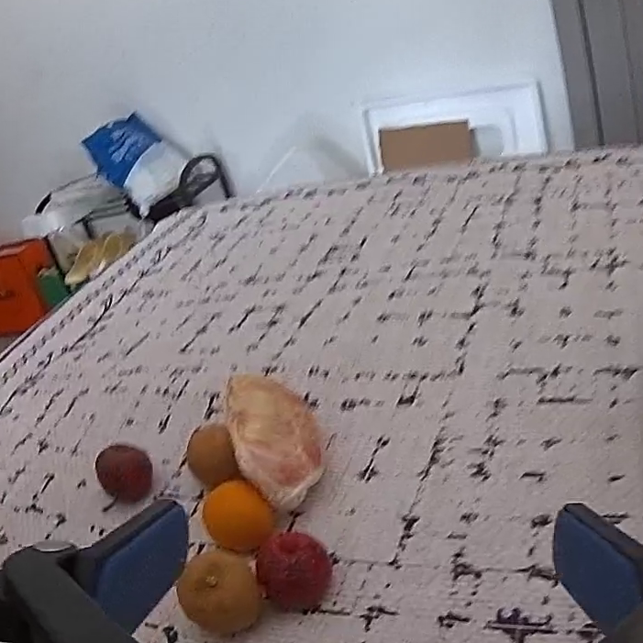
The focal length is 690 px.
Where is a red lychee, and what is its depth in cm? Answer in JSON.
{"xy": [294, 569], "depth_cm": 19.9}
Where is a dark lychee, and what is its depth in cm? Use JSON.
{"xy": [122, 472], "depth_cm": 26.3}
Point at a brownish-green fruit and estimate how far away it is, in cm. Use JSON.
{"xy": [221, 592], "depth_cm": 19.3}
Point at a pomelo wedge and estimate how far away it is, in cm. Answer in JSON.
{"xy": [278, 440], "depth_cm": 24.1}
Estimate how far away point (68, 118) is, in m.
2.000
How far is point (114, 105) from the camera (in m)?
1.942
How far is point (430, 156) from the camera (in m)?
1.702
